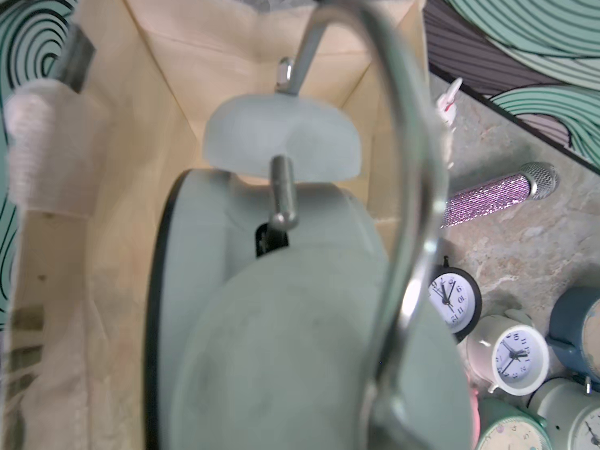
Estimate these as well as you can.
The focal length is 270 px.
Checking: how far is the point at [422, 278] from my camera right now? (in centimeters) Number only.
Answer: 5.5
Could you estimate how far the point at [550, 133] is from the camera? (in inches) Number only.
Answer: 17.2
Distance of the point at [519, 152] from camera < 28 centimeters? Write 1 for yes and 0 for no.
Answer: 0
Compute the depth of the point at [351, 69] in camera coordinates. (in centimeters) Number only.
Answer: 13.9
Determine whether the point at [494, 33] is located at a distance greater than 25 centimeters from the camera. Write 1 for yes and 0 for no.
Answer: 1
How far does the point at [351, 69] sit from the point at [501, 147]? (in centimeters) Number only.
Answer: 38.8
